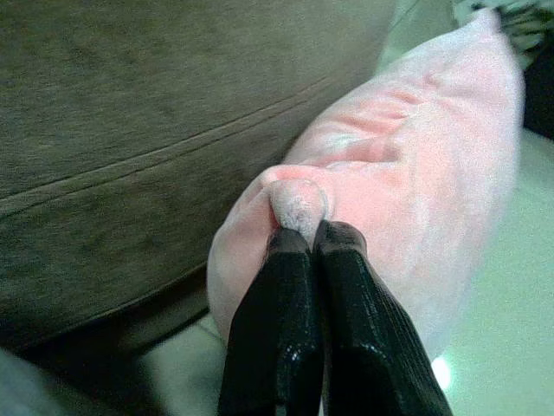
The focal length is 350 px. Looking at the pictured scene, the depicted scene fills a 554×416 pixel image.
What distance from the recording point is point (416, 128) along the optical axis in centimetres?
17.0

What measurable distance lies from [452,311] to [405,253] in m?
0.06

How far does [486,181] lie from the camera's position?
0.614 ft

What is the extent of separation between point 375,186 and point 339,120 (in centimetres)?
8.9

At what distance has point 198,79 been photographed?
18.1 cm

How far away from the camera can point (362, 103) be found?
0.21 metres

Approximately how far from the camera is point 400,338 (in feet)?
0.20

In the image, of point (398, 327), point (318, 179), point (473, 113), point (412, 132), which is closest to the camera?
point (398, 327)

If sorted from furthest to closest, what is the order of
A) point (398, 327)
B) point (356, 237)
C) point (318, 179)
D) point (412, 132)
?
point (412, 132) > point (318, 179) > point (356, 237) > point (398, 327)

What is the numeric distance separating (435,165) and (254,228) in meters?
0.10

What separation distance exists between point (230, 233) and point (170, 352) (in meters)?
0.38

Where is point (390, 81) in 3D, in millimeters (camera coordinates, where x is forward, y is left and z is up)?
(216, -69, 78)

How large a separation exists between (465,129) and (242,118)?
125 millimetres

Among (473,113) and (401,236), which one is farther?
(473,113)

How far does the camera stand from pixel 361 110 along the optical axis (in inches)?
7.82

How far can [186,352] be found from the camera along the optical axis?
17.24 inches

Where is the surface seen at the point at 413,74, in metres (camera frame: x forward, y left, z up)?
(0.220, -0.085, 0.084)

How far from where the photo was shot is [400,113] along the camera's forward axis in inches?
7.22

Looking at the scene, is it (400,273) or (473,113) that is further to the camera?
(473,113)

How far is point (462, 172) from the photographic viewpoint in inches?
6.77

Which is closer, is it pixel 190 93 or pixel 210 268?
pixel 210 268

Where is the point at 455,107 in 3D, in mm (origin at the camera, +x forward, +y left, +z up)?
(201, -102, 58)
